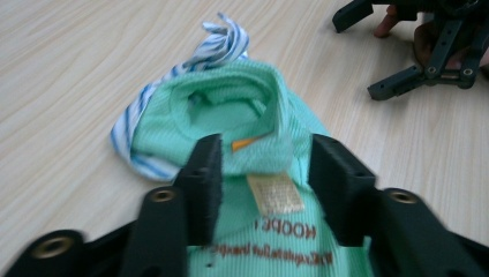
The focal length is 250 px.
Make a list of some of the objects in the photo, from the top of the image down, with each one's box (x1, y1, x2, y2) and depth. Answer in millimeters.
1. blue striped ribbon: [111, 13, 249, 181]; 190 mm
2. green fabric bag: [133, 60, 371, 277]; 174 mm

